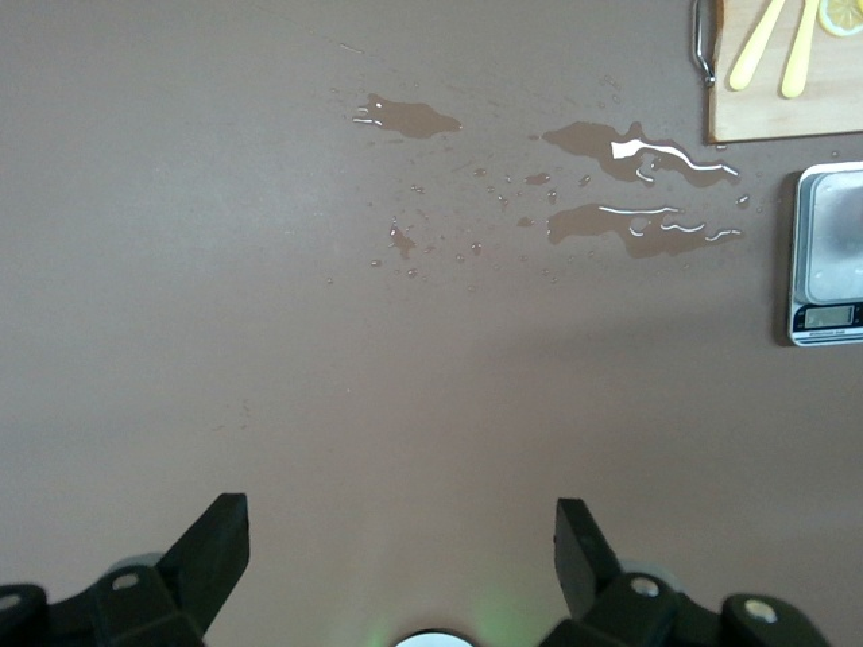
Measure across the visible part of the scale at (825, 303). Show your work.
Physical size ≈ 20.2 cm
Edge pixels: (825, 165), (825, 344)
Size in pixels = 344 - 165 = 179 px
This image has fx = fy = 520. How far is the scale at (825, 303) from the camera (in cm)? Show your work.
Depth = focal length · physical size / size in pixels = 520 · 20.2 / 179 = 58.7 cm
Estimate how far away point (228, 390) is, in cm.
63.2
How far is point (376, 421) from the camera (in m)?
0.64
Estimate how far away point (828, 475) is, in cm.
66.2
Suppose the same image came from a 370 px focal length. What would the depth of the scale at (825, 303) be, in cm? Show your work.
Depth = focal length · physical size / size in pixels = 370 · 20.2 / 179 = 41.8 cm
